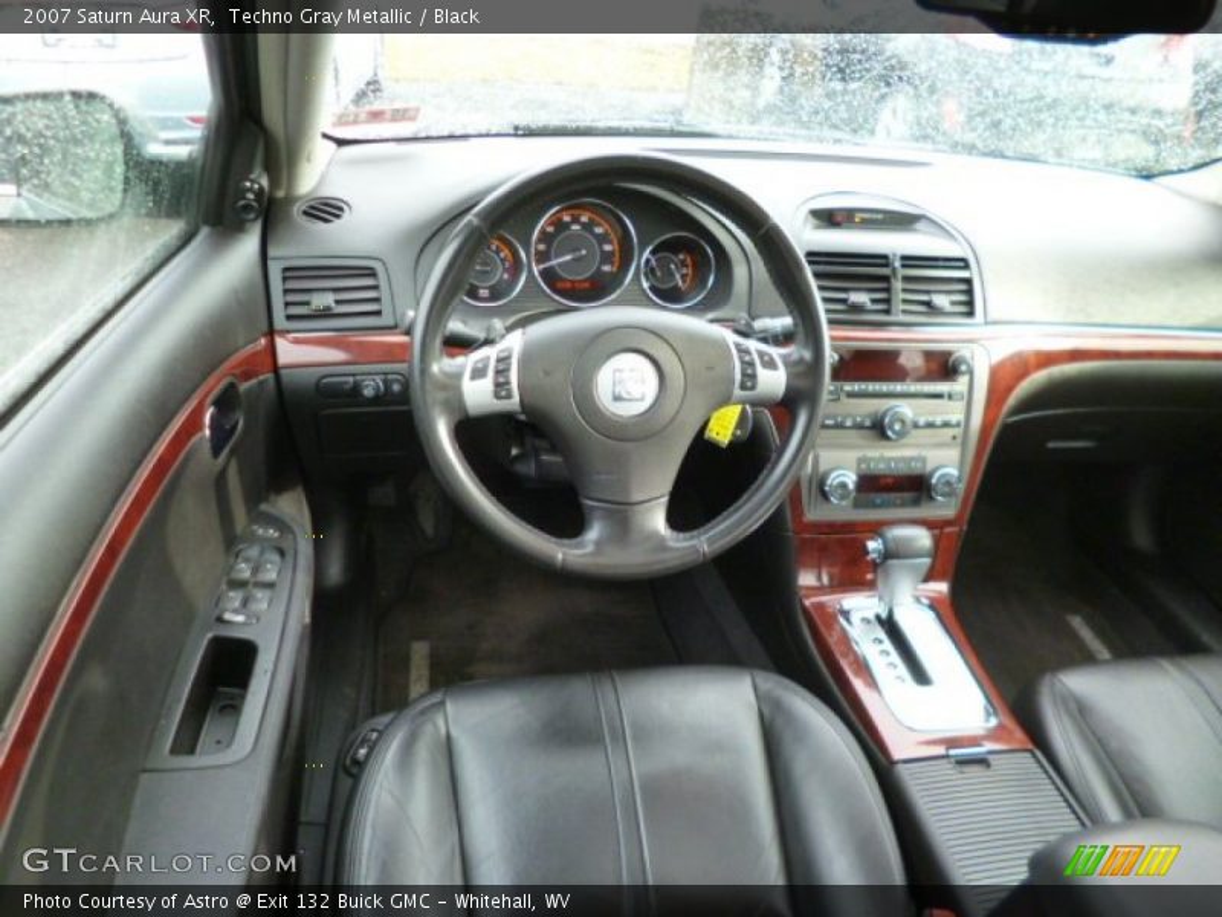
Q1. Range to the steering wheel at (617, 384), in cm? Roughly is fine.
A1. 134 cm

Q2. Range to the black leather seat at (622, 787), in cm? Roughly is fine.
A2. 135 cm

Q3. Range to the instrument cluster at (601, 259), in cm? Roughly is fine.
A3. 162 cm

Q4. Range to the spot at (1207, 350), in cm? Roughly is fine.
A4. 184 cm

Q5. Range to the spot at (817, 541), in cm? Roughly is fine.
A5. 171 cm

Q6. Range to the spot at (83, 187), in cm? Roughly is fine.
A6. 135 cm

